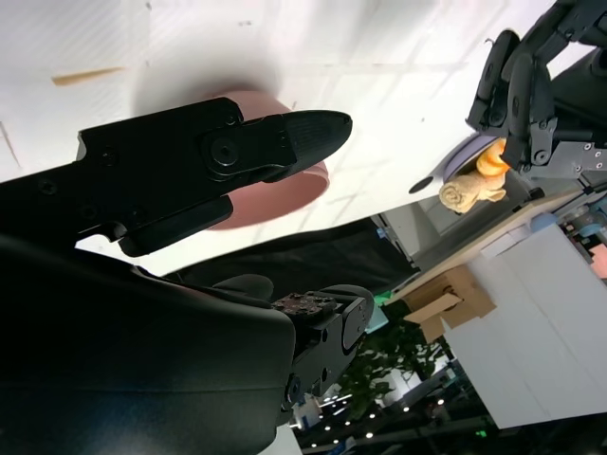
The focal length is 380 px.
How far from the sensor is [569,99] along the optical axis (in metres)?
0.257

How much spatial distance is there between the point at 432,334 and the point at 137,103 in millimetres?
2152

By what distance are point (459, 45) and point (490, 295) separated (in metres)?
1.962

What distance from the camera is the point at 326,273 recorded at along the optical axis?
0.971 metres

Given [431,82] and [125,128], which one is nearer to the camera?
[125,128]

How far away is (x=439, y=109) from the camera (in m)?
0.519

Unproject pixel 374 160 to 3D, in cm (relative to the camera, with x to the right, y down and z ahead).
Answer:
(10.2, -10.5, 56.2)

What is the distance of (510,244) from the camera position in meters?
1.934

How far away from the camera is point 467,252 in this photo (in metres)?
1.842

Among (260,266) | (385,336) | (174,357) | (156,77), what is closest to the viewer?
(174,357)

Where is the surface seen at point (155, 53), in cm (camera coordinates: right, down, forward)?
(-10.0, -11.7, 24.5)

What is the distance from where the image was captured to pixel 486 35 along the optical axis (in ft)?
1.359

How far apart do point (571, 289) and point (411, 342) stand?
1628 mm

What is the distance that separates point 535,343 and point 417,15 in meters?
2.127

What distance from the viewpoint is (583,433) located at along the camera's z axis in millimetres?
3476

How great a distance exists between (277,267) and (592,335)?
176.9 cm

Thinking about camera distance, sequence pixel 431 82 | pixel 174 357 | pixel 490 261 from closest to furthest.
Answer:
pixel 174 357
pixel 431 82
pixel 490 261

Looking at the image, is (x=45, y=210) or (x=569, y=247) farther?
(x=569, y=247)

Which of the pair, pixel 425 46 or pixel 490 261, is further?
pixel 490 261

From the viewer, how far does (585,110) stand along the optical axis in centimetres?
25.0

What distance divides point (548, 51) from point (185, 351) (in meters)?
0.272

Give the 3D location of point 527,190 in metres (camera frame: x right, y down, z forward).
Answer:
(1.038, -0.188, 1.737)

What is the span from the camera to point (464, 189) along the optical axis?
0.691 meters
